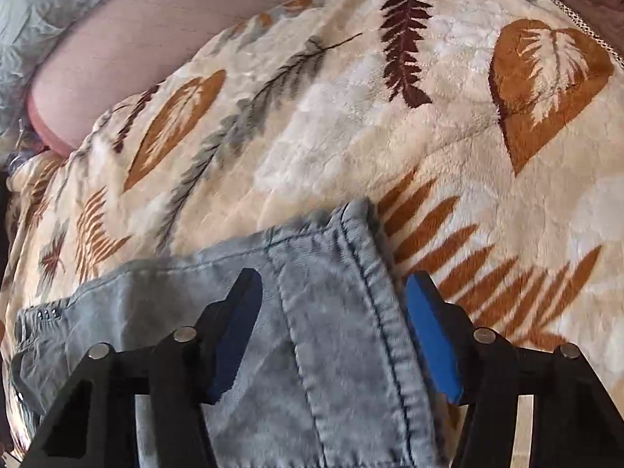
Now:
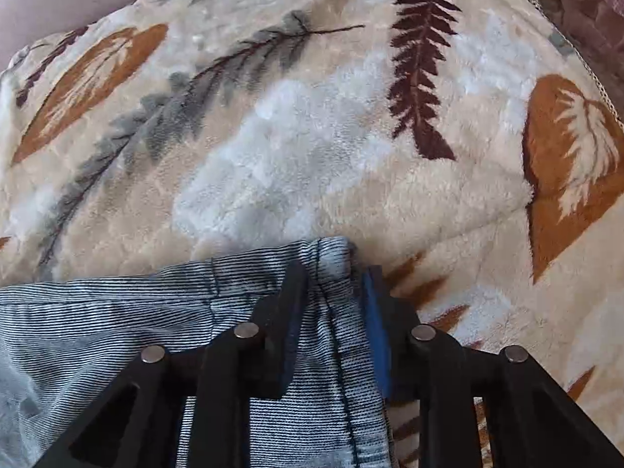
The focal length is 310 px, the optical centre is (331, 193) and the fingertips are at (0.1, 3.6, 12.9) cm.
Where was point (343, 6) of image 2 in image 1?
[345, 22]
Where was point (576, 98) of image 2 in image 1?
[542, 32]
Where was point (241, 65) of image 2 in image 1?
[282, 83]
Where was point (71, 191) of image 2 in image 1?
[179, 192]
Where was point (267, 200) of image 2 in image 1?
[311, 156]
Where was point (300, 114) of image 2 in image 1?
[326, 102]
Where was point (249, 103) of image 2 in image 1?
[293, 105]
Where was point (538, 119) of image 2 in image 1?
[505, 58]
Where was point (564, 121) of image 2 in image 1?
[529, 53]
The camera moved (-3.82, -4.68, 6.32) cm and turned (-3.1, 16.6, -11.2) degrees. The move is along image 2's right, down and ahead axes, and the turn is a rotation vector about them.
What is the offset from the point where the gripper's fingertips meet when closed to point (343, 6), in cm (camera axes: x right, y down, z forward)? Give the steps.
Match in image 1: (345, 22)
Lens distortion: too large to triangulate
Depth ≈ 19.7 cm
Right of the camera ≈ 0.8 cm
Down from the camera ≈ -13.7 cm
From the fingertips = (right, down, depth) - fingertips = (0.8, -13.7, 19.7) - (0.1, 3.6, 12.9) = (0.7, -17.3, 6.8) cm
Between the fingers? no
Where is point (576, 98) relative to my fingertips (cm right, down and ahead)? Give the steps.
Match in image 1: (542, 32)
Lens distortion: noticeable, but triangulation still works here
Corrected for the turn = (542, 32) rotated by (3.1, -16.6, 11.2) degrees = (457, 67)
Disparity in x = 457 - 576 = -119 px
Pixels from centre = 457 - 331 = 126 px
Depth = (focal length · move right - pixels from centre · move ahead) / disparity = (310 · (-3.82) - 126 · 6.32) / (-119) = (-1184.2 - 796.32) / (-119) = -1980.52 / (-119) = 16.6 cm
Right of the camera ≈ 17.9 cm
Down from the camera ≈ -7.0 cm
From the fingertips = (right, down, depth) - fingertips = (17.9, -7.0, 16.6) - (0.1, 3.6, 12.9) = (17.8, -10.6, 3.7) cm
Between the fingers? no
